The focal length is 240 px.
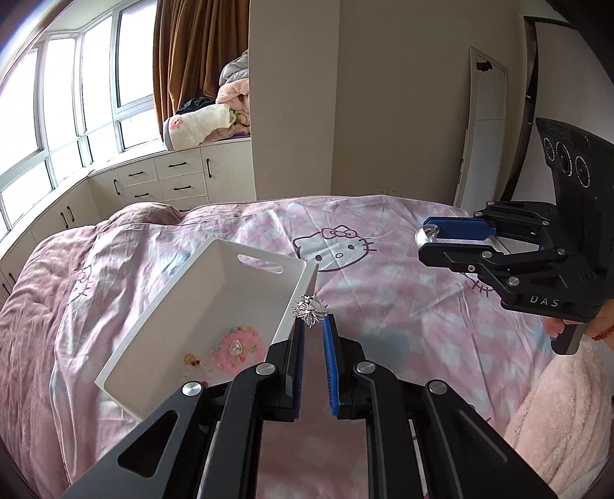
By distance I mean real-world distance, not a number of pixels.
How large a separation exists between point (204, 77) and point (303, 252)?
171.5 centimetres

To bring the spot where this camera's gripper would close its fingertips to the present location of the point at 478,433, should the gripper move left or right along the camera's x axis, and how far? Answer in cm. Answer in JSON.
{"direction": "right", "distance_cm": 4.8}

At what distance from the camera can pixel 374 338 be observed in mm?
349

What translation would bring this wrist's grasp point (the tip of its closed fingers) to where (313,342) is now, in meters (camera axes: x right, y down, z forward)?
(0.006, 0.083, 0.215)

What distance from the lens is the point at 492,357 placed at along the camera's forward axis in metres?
0.291

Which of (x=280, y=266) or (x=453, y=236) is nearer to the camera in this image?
(x=453, y=236)

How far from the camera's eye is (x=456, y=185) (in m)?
1.265

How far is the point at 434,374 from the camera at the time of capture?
293mm

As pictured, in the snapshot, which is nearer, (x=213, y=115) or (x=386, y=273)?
(x=386, y=273)

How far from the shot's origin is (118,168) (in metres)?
1.156

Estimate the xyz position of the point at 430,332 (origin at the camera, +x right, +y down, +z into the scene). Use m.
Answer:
(0.204, 0.113, 0.351)

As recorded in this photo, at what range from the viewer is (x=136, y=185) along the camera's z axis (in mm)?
1276

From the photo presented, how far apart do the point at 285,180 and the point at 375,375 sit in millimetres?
1133

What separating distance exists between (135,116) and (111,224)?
1907mm

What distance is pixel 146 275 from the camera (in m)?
0.403

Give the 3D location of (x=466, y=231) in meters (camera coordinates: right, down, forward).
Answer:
(0.124, -0.027, 0.156)

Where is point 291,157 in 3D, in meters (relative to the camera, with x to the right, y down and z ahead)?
(-0.088, -0.506, 1.024)

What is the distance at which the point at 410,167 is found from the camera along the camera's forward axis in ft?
3.915

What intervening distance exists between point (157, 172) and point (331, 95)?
1.205m

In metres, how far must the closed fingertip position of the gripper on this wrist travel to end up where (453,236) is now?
0.134

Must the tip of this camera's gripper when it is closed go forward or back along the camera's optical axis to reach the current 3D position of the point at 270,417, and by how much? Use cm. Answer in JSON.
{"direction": "back", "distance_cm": 6.3}

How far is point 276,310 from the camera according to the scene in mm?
385

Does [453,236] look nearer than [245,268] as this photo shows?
Yes

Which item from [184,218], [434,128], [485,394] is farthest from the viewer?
[434,128]

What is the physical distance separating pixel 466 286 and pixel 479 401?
24.4 centimetres

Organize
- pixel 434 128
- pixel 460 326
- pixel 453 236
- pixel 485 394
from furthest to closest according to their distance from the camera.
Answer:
pixel 434 128 > pixel 460 326 > pixel 485 394 > pixel 453 236

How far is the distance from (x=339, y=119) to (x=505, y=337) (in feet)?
3.607
